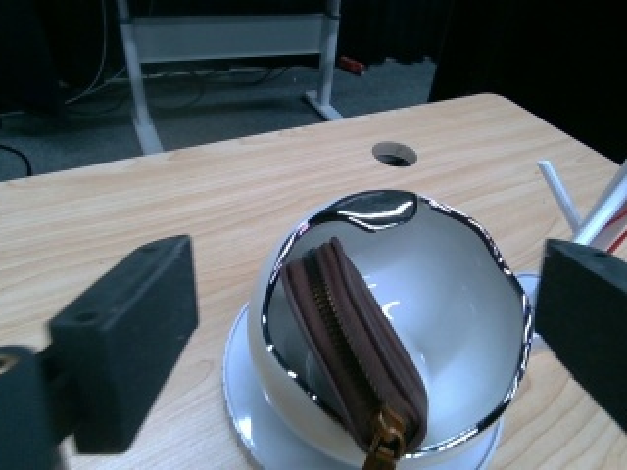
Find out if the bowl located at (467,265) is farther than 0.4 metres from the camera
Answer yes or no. No.
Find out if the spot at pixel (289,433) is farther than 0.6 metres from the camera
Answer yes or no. No.
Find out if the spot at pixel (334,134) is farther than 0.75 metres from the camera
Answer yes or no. No.
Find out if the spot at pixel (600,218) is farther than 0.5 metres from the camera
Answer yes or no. No.
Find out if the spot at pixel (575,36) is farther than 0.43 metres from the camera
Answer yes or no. Yes.
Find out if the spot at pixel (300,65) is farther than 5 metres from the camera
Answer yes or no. No.
